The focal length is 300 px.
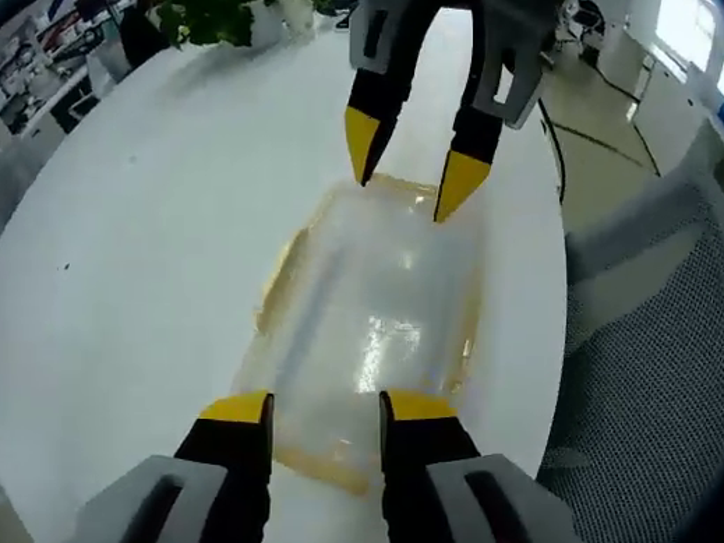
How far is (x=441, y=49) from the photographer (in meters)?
0.43

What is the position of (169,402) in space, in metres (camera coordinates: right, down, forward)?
(-0.165, 0.118, 0.200)

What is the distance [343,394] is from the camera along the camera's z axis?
0.670 ft

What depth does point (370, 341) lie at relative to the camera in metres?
0.22

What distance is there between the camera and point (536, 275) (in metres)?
0.24

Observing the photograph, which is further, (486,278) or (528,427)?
(486,278)

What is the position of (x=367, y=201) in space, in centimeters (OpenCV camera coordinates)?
(0.6, -6.6, 27.8)

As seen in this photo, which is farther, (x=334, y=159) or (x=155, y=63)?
(x=155, y=63)

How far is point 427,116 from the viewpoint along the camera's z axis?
1.096 feet

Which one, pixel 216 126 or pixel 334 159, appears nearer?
pixel 334 159

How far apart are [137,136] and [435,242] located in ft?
1.79

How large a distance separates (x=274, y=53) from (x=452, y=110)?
0.40 meters

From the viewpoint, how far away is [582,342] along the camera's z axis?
21.7 cm

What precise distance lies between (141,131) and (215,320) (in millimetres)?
443

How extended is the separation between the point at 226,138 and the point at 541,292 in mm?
411

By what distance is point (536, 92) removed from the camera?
0.09 m

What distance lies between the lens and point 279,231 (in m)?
0.27

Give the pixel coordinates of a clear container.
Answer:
[370,335]
